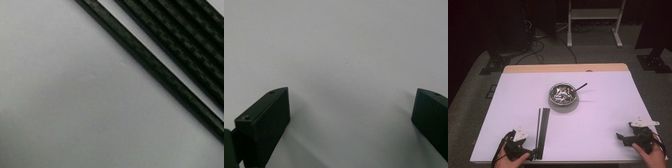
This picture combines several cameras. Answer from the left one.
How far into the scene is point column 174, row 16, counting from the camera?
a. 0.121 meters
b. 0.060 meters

a

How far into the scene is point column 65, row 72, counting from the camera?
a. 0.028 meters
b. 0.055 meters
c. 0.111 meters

c

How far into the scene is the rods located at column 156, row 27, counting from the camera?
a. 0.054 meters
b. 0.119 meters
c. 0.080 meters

b

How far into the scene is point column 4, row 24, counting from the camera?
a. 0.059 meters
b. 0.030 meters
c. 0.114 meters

c

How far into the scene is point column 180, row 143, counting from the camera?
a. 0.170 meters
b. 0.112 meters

b

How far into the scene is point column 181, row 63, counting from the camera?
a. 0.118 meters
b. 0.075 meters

a

